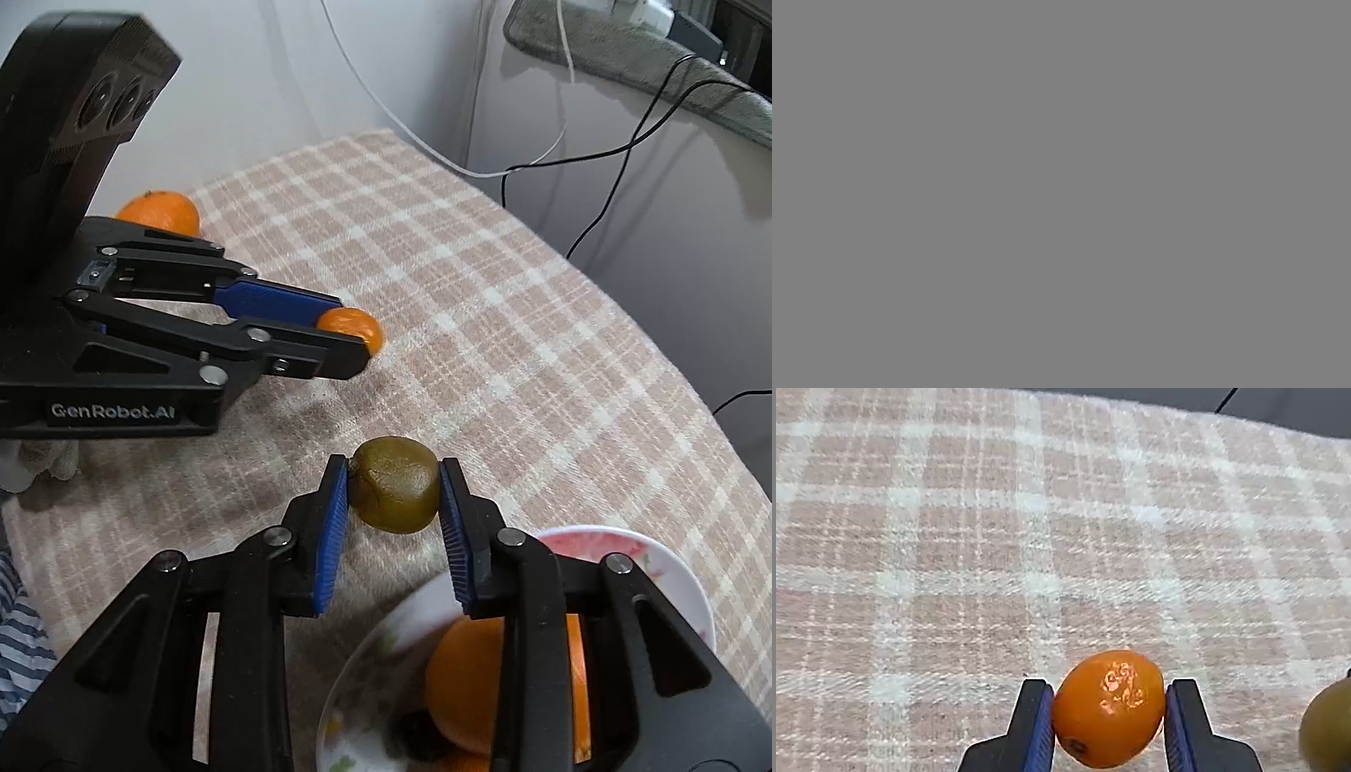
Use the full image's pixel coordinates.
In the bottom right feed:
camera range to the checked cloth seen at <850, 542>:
6.9 inches
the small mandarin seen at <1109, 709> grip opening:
0.9 inches
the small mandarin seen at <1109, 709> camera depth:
4.5 inches
